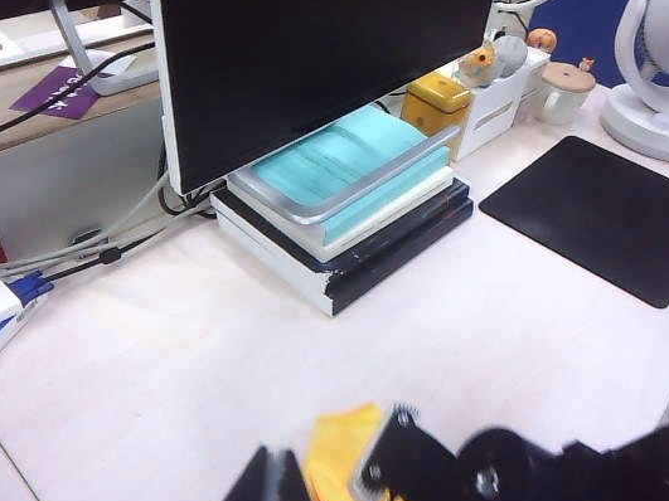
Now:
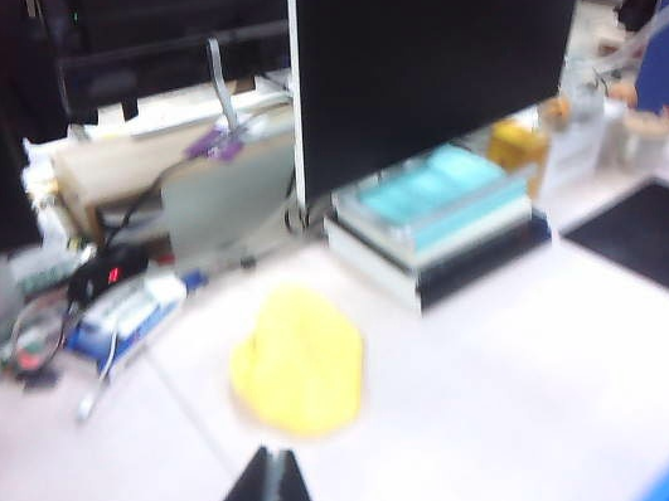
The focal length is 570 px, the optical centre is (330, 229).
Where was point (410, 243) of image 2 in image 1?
[318, 230]
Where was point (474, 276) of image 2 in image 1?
[392, 264]
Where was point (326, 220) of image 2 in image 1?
[214, 198]
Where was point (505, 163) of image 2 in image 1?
[424, 124]
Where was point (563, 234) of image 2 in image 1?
[484, 208]
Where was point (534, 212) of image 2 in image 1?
[455, 183]
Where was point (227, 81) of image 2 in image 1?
[72, 9]
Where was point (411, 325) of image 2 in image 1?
[322, 328]
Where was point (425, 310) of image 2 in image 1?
[337, 309]
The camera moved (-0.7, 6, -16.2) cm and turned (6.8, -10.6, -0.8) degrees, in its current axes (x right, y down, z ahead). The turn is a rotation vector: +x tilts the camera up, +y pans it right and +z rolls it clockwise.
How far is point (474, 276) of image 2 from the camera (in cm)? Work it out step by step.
Same point in image 1: (392, 264)
Lens distortion: small
With the camera's turn undone = (392, 264) rotated by (-6.8, 10.6, 0.8) degrees = (503, 337)
Disparity in y = 337 - 276 = 61 px
Pixels from centre = 337 - 229 = 108 px
Depth = (focal length * move down - pixels from centre * move ahead) / disparity = (570 * 6 - 108 * (-16.2)) / 61 = (3420 - (-1749.6)) / 61 = 5169.6 / 61 = 84.7 cm
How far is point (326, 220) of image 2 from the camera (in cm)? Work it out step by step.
Same point in image 1: (214, 198)
Lens distortion: small
With the camera's turn undone = (214, 198) rotated by (-6.8, 10.6, 0.8) degrees = (321, 265)
Disparity in y = 265 - 220 = 45 px
Pixels from centre = 265 - 229 = 36 px
Depth = (focal length * move down - pixels from centre * move ahead) / disparity = (570 * 6 - 36 * (-16.2)) / 45 = (3420 - (-583.2)) / 45 = 4003.2 / 45 = 89.0 cm
